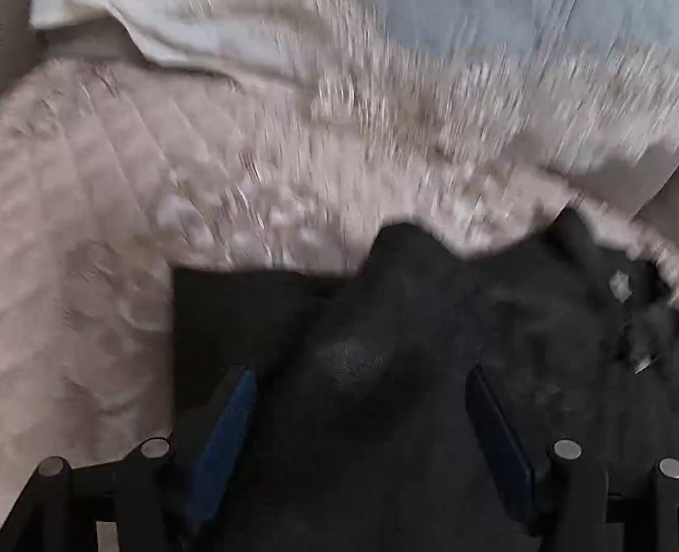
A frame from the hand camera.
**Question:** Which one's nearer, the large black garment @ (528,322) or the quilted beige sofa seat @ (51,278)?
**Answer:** The quilted beige sofa seat.

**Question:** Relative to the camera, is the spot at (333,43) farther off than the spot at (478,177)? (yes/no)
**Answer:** No.

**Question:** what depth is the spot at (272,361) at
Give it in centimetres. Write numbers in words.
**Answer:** Fourteen centimetres.

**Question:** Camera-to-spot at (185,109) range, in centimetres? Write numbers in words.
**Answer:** Twenty-four centimetres.

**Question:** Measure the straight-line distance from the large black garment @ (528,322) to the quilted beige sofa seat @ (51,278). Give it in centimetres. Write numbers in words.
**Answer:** Twenty-six centimetres.

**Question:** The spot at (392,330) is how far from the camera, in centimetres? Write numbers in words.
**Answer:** Fifteen centimetres.

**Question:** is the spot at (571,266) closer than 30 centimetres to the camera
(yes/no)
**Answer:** Yes.

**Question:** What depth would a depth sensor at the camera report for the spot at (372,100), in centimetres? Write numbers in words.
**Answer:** Twenty-six centimetres.

